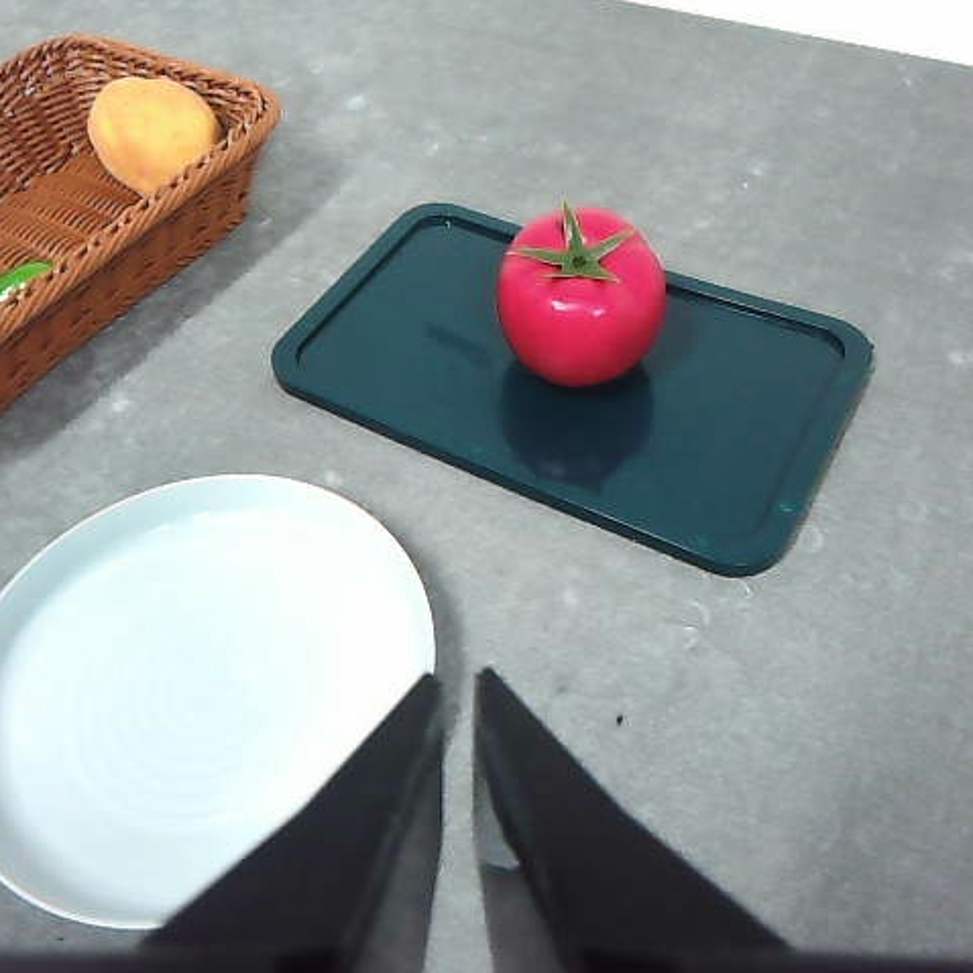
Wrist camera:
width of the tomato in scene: 0.07 m
